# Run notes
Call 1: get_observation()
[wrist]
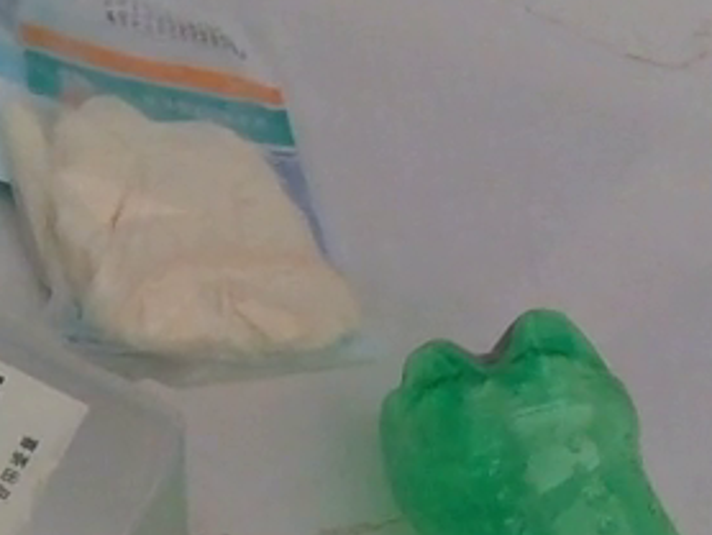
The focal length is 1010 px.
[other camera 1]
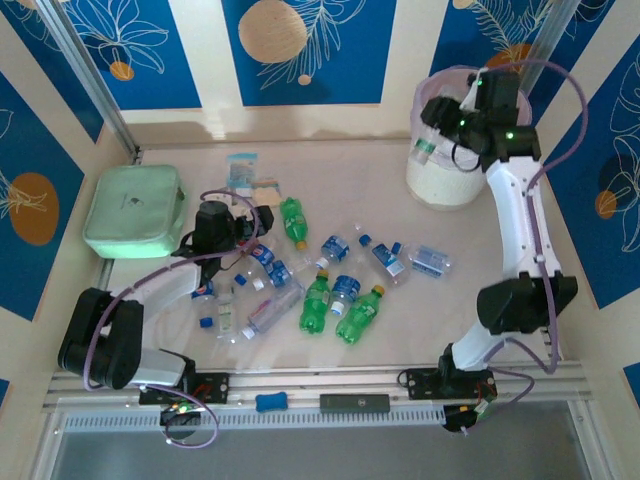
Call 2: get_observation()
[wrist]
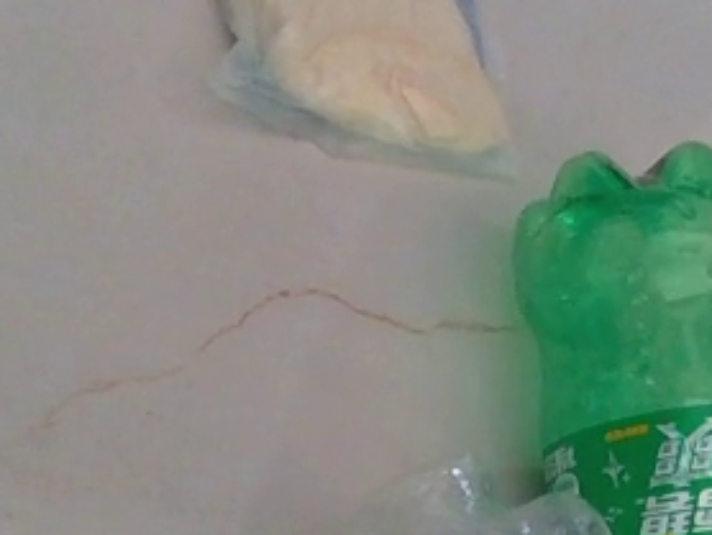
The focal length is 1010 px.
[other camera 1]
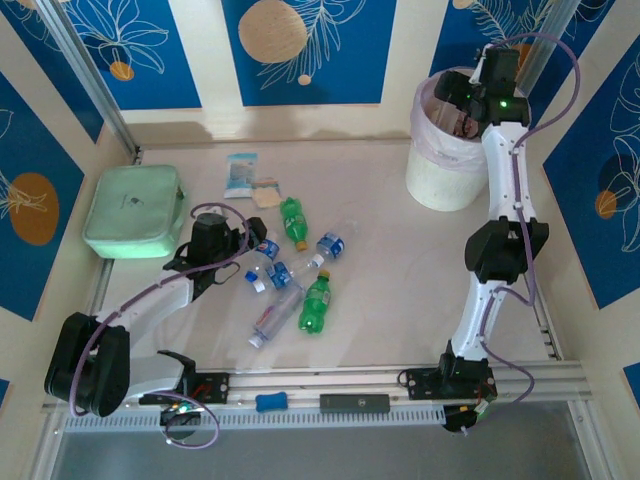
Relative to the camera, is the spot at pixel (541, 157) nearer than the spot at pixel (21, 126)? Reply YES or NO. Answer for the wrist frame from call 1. NO
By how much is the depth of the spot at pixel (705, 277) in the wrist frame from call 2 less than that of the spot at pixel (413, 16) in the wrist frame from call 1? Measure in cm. 14.1cm
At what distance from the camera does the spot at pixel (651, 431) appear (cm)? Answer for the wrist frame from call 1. 30.9cm
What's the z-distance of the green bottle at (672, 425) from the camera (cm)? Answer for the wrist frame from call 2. 20.9cm
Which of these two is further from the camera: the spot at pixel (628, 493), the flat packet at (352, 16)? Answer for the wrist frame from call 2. the flat packet at (352, 16)
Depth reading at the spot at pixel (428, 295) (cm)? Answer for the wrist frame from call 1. 29.8cm
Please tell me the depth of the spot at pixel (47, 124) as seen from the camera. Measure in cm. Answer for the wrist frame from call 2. 22.2cm
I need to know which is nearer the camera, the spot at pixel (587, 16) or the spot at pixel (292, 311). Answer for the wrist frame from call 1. the spot at pixel (292, 311)
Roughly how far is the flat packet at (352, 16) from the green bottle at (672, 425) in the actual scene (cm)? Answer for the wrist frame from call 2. 12.8cm
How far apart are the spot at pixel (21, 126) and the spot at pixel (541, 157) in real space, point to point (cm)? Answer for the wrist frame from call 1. 18.0cm
